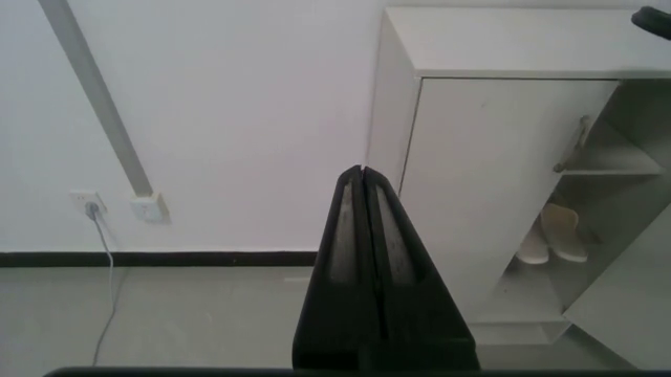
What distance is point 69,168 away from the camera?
778mm

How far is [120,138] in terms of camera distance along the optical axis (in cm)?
71.5

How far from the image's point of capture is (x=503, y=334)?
0.893 meters

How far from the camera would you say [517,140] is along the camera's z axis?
431mm

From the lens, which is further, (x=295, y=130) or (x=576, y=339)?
(x=576, y=339)

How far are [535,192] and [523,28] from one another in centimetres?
22.7

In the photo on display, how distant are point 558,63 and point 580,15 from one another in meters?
0.236

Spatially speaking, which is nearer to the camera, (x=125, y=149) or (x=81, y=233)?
(x=125, y=149)

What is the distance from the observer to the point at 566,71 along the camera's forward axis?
36.9 centimetres

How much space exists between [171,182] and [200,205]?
91 mm

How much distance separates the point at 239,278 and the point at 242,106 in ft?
1.730

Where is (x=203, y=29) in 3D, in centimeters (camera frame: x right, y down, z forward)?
(-21.9, -27.7, 58.6)

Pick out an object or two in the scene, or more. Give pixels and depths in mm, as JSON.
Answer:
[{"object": "cabinet", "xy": [493, 179], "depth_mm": 474}, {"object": "floor", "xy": [189, 325], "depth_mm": 905}]

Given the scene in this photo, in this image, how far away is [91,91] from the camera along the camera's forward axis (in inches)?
25.43

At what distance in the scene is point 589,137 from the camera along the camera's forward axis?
0.636m

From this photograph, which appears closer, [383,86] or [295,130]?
[383,86]

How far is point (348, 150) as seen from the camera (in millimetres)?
754

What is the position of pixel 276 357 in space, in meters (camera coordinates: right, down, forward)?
(-0.139, 0.408, 0.850)
